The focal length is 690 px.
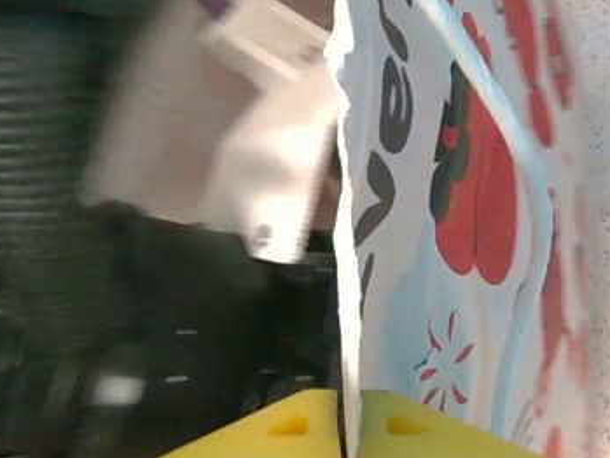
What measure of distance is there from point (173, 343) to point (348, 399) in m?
0.075

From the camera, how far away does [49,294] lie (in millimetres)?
111

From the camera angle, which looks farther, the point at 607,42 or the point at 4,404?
the point at 607,42

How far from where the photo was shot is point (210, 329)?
14.8 centimetres

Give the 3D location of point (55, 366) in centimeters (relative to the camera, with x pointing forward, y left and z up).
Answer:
(13.1, 4.6, -2.5)

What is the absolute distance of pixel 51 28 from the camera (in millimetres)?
76

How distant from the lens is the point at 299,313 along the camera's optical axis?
16.0 cm

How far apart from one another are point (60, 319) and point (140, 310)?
2.3cm

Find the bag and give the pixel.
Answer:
(478,149)

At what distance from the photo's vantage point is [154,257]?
146 mm

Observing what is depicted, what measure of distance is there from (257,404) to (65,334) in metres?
0.049

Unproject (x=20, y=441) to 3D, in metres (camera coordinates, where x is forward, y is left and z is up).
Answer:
(0.135, 0.054, -0.040)

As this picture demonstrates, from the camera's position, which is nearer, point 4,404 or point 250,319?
point 4,404

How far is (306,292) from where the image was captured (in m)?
0.162

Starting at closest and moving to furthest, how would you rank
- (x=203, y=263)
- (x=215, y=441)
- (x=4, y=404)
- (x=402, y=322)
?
1. (x=215, y=441)
2. (x=402, y=322)
3. (x=4, y=404)
4. (x=203, y=263)

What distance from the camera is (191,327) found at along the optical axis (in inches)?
5.72

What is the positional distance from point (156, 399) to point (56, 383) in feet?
0.066

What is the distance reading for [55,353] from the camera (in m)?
0.130
